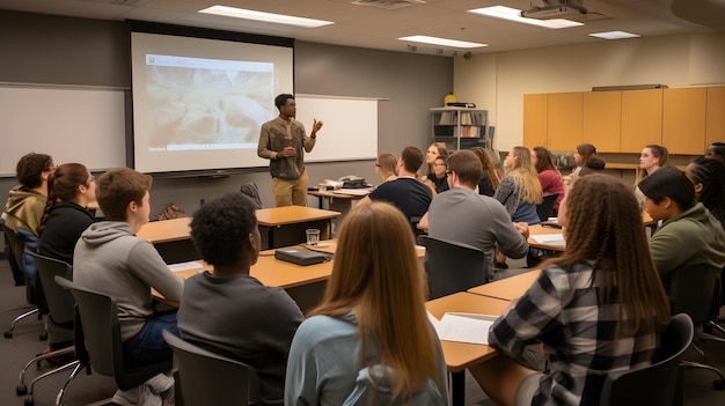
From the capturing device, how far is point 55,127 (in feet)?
23.3

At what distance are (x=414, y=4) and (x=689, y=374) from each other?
14.9 ft

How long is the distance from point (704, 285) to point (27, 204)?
4142mm

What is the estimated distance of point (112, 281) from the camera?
2.67m

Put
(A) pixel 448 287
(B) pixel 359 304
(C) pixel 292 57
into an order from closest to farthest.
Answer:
(B) pixel 359 304, (A) pixel 448 287, (C) pixel 292 57

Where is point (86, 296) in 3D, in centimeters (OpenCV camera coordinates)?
(-112, 38, 251)

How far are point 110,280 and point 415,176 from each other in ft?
8.84

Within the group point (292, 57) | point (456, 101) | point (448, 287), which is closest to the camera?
point (448, 287)

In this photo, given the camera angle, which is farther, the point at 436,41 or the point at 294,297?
the point at 436,41

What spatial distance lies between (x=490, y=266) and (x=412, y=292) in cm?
214

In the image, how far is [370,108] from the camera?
10.3m

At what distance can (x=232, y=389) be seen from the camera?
1789 mm

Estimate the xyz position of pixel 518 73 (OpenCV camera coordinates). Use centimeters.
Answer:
(272, -227, 1077)

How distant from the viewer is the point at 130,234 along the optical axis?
9.00ft

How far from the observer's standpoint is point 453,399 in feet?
7.29

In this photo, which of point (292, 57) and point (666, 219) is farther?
point (292, 57)

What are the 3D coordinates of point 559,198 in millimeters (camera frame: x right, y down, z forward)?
(1913, -45, 5969)

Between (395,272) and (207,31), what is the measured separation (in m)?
7.16

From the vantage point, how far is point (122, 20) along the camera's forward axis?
733 centimetres

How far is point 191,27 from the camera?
25.4 feet

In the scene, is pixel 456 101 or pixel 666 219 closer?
pixel 666 219

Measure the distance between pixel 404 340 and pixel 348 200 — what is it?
607 centimetres

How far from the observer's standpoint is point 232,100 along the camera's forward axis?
8312 mm
